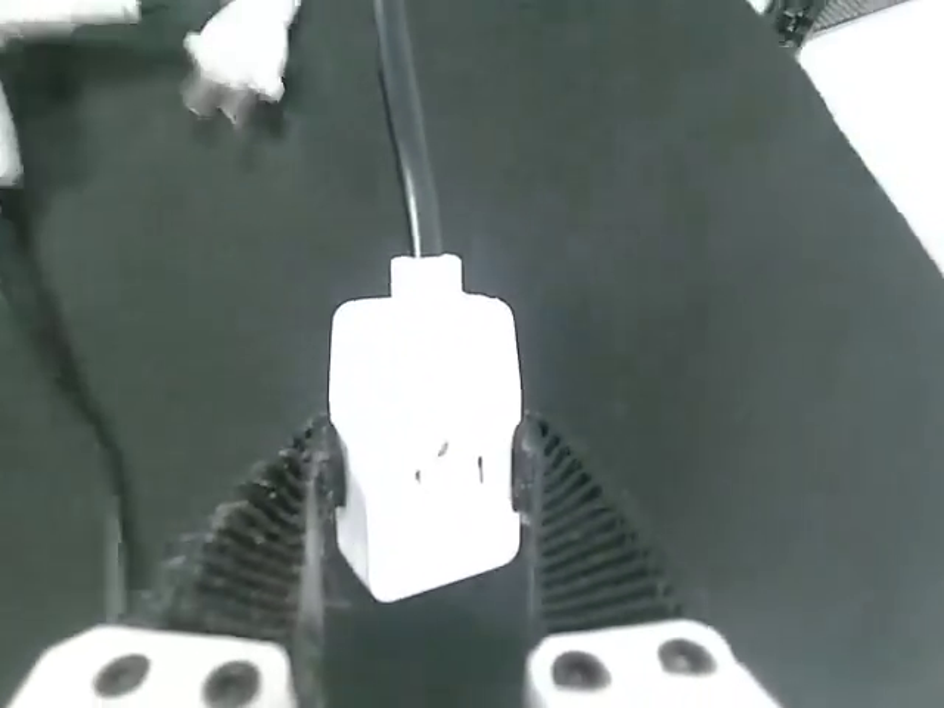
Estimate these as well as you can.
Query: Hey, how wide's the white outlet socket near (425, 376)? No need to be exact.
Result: 34 millimeters.
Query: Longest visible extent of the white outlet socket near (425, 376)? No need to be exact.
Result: 63 millimeters.
